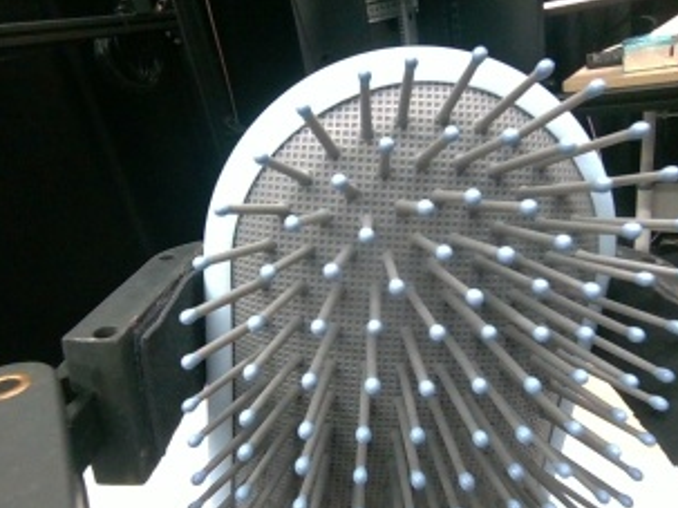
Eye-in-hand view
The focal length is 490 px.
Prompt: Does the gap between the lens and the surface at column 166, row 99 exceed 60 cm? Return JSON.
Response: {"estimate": true}

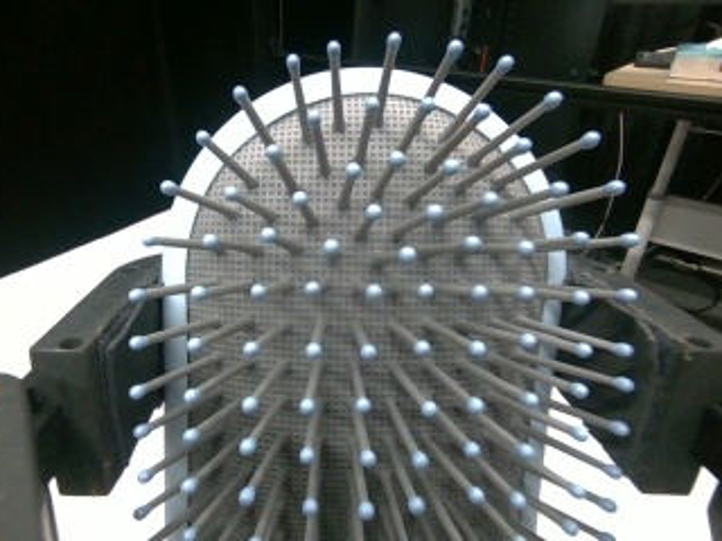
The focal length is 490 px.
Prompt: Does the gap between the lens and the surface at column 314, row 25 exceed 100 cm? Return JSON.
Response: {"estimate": true}

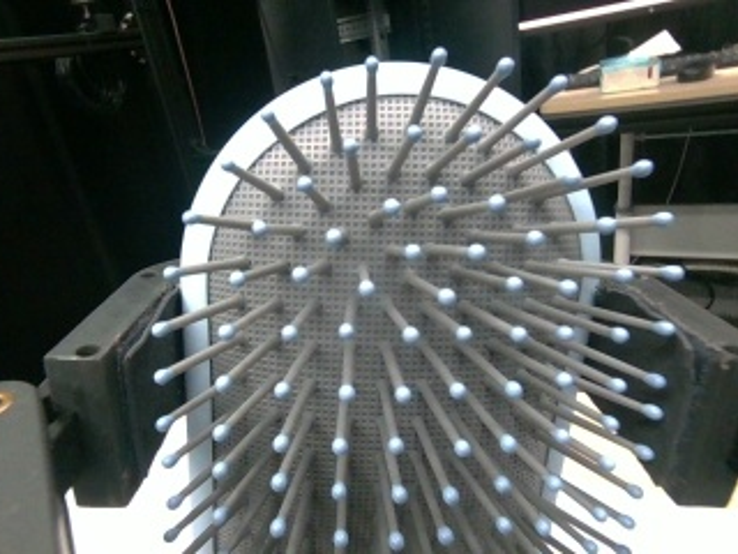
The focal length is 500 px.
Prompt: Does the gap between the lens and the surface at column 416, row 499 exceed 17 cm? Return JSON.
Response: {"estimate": false}

